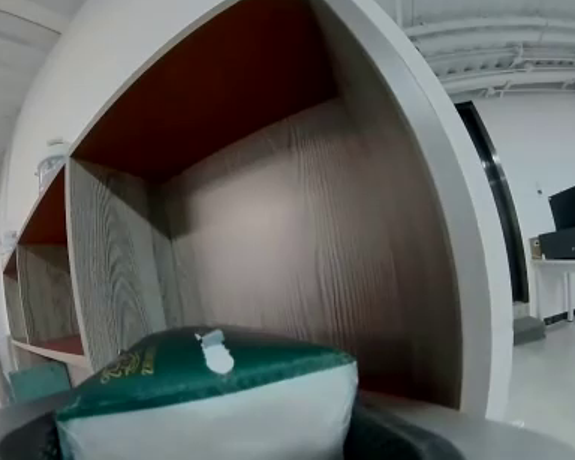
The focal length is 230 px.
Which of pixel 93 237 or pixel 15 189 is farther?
pixel 15 189

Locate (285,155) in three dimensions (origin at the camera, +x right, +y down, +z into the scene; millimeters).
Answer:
(0, -75, 233)

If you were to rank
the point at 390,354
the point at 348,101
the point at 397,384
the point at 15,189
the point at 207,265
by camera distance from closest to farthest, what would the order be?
the point at 397,384, the point at 390,354, the point at 348,101, the point at 207,265, the point at 15,189

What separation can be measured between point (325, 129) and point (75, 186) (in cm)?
24.7

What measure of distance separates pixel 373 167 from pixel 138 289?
25.8cm

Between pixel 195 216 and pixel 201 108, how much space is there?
122mm

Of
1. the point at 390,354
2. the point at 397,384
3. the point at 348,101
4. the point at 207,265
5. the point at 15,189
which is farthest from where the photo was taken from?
the point at 15,189

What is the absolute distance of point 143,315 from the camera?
0.190 m

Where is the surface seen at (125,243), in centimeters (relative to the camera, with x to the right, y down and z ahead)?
(-16.9, 0.8, 19.9)

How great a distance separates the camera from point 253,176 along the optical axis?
0.241 metres

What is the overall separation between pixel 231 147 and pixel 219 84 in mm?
87

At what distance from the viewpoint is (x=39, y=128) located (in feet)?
1.851

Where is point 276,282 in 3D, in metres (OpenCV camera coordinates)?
(-0.010, 0.051, 0.219)

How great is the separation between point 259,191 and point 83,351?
256 mm

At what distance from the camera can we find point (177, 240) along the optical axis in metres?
0.263

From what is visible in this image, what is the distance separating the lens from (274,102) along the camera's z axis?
214mm

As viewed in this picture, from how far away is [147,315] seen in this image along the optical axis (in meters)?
0.196

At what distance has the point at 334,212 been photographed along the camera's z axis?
0.697 ft

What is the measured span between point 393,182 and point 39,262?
0.550 meters

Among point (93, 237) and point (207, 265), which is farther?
point (207, 265)

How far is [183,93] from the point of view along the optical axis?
0.546 feet

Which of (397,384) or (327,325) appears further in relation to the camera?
(327,325)

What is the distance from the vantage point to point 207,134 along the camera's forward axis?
8.89 inches
